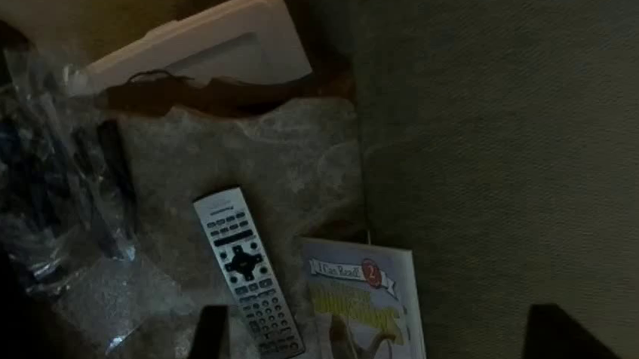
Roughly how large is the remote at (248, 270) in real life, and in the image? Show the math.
Actual span: about 18.8 cm
Edges: (215, 193), (285, 358)
Span in the image = sqrt((285 - 215)^2 + (358 - 193)^2) = 179 px
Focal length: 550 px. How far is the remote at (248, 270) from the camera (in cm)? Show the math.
Distance = focal length * actual span / span in the image = 550 * 18.8 / 179 = 57.8 cm
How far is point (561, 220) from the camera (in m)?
0.379
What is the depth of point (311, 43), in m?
1.003
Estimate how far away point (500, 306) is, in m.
0.406
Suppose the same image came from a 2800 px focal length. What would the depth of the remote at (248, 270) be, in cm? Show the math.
Distance = focal length * actual span / span in the image = 2800 * 18.8 / 179 = 294.1 cm
